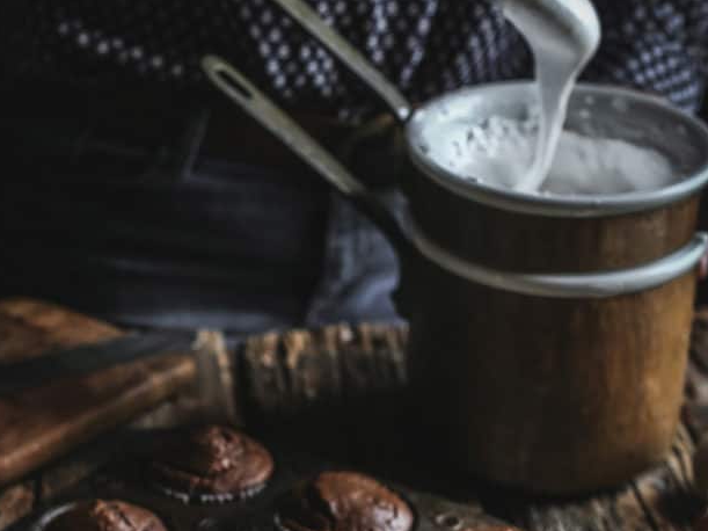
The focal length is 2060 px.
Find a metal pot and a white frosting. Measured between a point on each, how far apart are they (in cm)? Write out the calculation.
Metal pot: at (530, 279), depth ≈ 99.5 cm
White frosting: at (569, 161), depth ≈ 104.5 cm
Offset in the image plane ≈ 6.9 cm
Depth offset = 104.5 − 99.5 = 5.0 cm
Total distance = √(offset in the image plane² + depth offset²) = √(6.9² + 5.0²) = 8.5 cm
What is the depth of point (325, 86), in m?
1.19
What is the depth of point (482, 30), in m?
1.20
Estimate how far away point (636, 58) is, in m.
1.25
